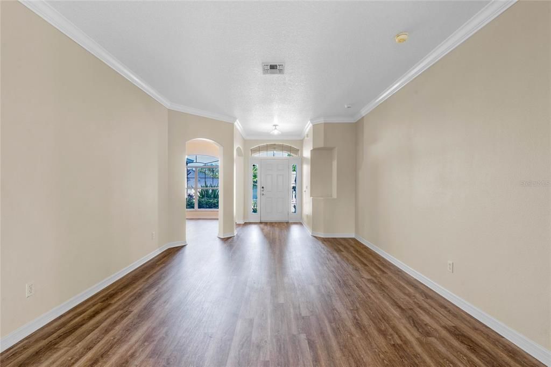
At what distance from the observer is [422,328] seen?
2072 millimetres

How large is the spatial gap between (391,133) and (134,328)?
420 centimetres

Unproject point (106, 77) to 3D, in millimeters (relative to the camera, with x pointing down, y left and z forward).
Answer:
(-1310, 2085, 2863)

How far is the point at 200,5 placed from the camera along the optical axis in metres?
2.03

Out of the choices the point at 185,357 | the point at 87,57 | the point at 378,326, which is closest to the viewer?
the point at 185,357

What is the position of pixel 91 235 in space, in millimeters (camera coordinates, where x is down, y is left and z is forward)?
(588, 2088, 2633)

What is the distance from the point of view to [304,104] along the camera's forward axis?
4.58 meters

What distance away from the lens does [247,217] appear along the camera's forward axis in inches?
307

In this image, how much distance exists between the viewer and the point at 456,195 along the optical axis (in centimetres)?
247

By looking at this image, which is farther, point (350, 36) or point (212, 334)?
point (350, 36)

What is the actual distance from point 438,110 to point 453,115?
27 cm

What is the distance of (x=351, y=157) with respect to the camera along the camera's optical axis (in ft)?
18.0

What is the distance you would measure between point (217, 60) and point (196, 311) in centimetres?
289

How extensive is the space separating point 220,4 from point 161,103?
2.76 meters

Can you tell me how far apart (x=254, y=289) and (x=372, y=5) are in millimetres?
3140

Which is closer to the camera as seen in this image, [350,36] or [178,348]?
[178,348]

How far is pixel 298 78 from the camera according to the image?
343 centimetres

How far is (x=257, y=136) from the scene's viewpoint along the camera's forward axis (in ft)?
24.5

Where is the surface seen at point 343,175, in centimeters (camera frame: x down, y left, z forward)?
(-20, -160, 549)

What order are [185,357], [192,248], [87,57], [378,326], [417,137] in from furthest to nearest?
[192,248], [417,137], [87,57], [378,326], [185,357]

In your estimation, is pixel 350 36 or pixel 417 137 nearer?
pixel 350 36

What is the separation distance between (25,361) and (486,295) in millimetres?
3740

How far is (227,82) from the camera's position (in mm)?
3568
